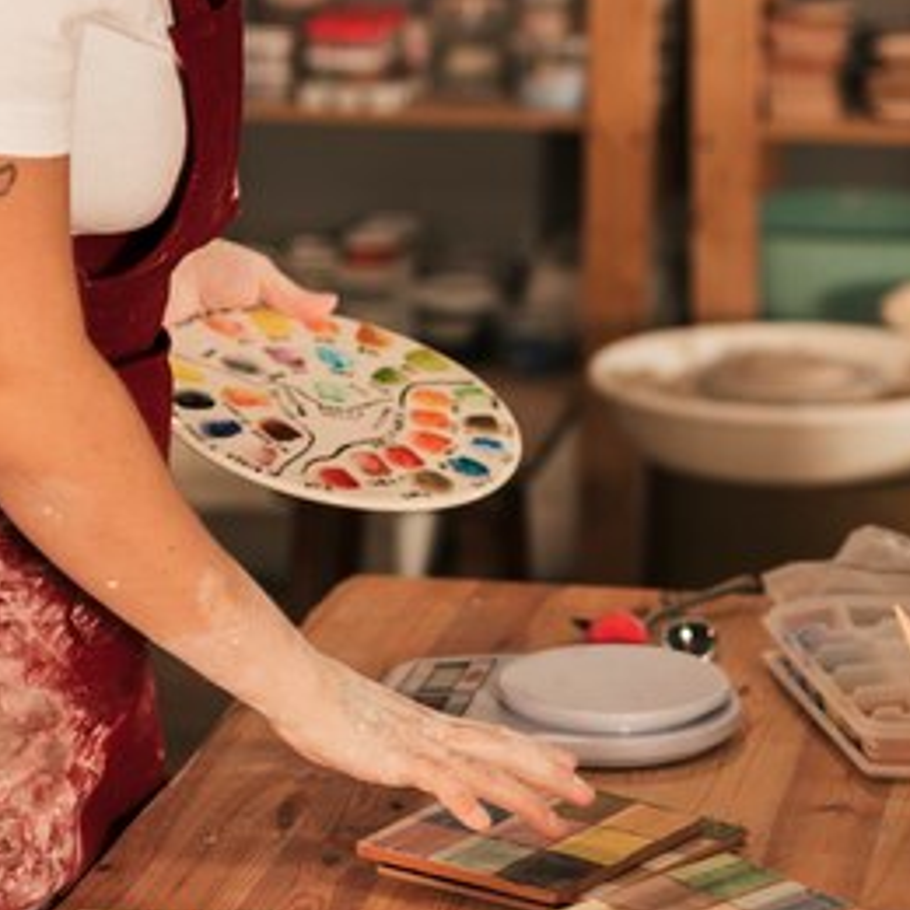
Query: camera to the white plastic paint palette @ <337, 411> distance pls
Measure in meters.
Result: The camera is 3.06 m from the white plastic paint palette @ <337, 411>.
Query: Say the depth of point <204, 124>. Measure in meters.
Result: It's roughly 2.82 m from the lens.
Query: Let me know the depth of point <299, 453>. Measure in meters.
Result: It's about 2.97 m away.
